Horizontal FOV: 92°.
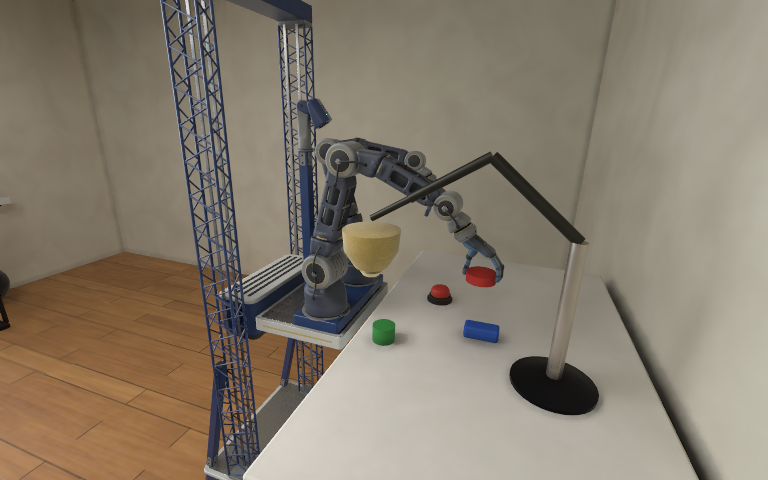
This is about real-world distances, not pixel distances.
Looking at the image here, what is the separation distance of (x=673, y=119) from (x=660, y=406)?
32.06 inches

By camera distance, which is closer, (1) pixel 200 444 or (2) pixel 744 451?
(2) pixel 744 451

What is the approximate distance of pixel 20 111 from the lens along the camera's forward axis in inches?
130.29

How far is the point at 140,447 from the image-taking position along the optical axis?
5.991ft

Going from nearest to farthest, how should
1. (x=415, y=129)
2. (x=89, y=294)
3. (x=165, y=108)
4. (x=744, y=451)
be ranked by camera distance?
(x=744, y=451)
(x=415, y=129)
(x=89, y=294)
(x=165, y=108)

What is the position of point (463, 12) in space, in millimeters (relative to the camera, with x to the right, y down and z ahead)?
(530, -1515, 2482)

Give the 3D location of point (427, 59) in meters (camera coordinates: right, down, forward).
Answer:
(0.308, -1.280, 2.642)

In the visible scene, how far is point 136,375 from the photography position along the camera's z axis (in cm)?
232.3

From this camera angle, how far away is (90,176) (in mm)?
3919

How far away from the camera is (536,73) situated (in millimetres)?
2440

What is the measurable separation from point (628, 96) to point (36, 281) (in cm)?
490.6

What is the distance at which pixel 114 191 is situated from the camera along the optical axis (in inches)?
162.75

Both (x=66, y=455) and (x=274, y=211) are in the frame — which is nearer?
(x=66, y=455)

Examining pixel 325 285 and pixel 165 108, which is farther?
pixel 165 108

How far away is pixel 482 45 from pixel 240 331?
2.328 meters

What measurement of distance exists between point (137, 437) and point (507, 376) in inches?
76.10

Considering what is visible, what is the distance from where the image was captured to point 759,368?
612 millimetres

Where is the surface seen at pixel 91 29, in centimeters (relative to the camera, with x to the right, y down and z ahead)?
(-282.0, -202.9, 359.2)

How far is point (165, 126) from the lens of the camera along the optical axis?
11.889ft

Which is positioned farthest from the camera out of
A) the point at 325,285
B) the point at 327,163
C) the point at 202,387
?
the point at 202,387

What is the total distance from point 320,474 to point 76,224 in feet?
14.612

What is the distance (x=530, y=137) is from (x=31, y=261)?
454.0cm

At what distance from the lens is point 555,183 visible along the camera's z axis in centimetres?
258.9
